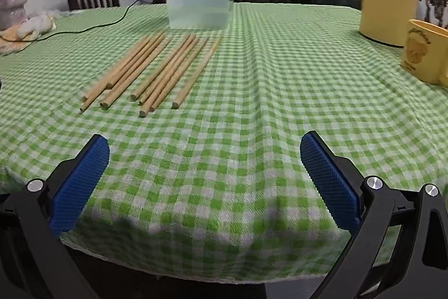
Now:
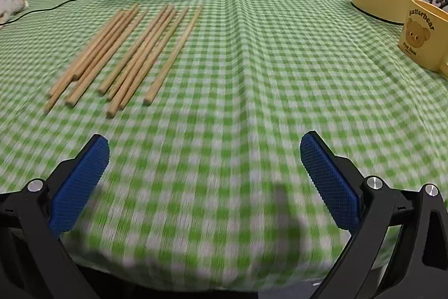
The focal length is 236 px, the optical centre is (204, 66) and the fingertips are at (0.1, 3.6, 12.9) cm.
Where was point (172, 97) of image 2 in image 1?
[197, 103]
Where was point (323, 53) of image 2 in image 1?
[329, 71]
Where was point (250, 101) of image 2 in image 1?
[264, 106]
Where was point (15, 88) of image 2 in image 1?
[49, 92]
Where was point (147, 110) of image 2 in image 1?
[176, 111]
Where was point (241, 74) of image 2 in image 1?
[257, 86]
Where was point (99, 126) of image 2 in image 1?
[132, 123]
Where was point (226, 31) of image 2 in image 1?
[243, 55]
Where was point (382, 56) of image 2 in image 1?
[382, 72]
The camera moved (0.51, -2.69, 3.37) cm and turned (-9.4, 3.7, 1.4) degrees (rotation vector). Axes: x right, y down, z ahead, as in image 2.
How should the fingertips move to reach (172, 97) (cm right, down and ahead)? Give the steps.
Same point in image 1: (197, 103)
Lens distortion: small
Corrected for the turn = (197, 103) rotated by (9.4, -3.7, -1.4) degrees = (182, 64)
Shift in y = 64 − 97 = -33 px
Pixels from centre = 64 − 66 = -2 px
Depth = (focal length × move down − pixels from centre × move ahead) / shift = (236 × (-2.69) − (-2) × 3.37) / (-33) = (-634.84 − (-6.74)) / (-33) = -628.1 / (-33) = 19.0 cm
Right of the camera = (x − centre x) × depth / focal length = (172 − 204) × 19.0 / 236 = -2.6 cm
Down from the camera = (y − centre y) × depth / focal length = (97 − 66) × 19.0 / 236 = 2.5 cm
From the fingertips = (right, down, depth) − fingertips = (-2.6, 2.5, 19.0) − (0.1, 3.6, 12.9) = (-2.7, -1.1, 6.1) cm
Between the fingers? no
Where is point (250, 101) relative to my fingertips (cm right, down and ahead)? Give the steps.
Same point in image 1: (264, 106)
Lens distortion: small
Corrected for the turn = (264, 106) rotated by (9.4, -3.7, -1.4) degrees = (248, 65)
Shift in y = 65 − 101 = -36 px
Pixels from centre = 65 − 66 = -1 px
Depth = (focal length × move down − pixels from centre × move ahead) / shift = (236 × (-2.69) − (-1) × 3.37) / (-36) = (-634.84 − (-3.37)) / (-36) = -631.47 / (-36) = 17.5 cm
Right of the camera = (x − centre x) × depth / focal length = (250 − 204) × 17.5 / 236 = 3.4 cm
Down from the camera = (y − centre y) × depth / focal length = (101 − 66) × 17.5 / 236 = 2.6 cm
From the fingertips = (right, down, depth) − fingertips = (3.4, 2.6, 17.5) − (0.1, 3.6, 12.9) = (3.3, -1.0, 4.6) cm
Between the fingers? no
